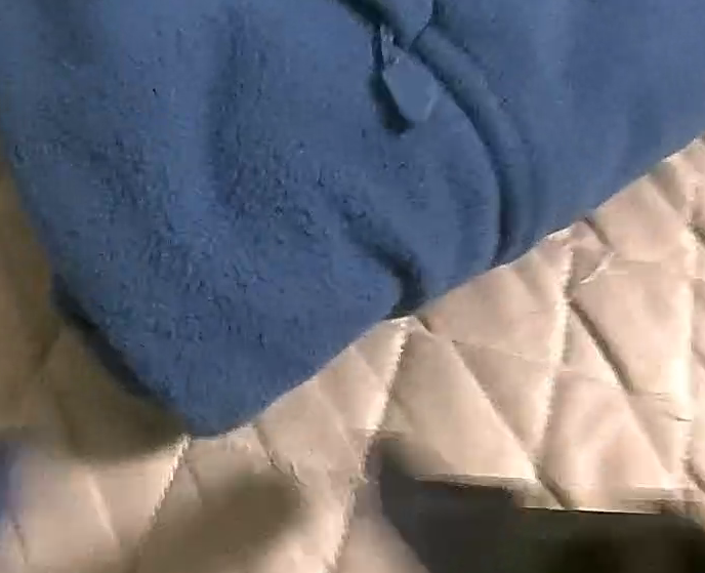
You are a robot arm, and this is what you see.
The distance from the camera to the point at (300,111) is 151 millimeters.
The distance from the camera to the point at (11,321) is 168 millimeters.
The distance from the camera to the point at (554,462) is 172 millimeters.
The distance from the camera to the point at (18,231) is 180 millimeters.
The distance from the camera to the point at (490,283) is 192 millimeters.
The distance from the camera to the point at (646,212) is 211 millimeters.
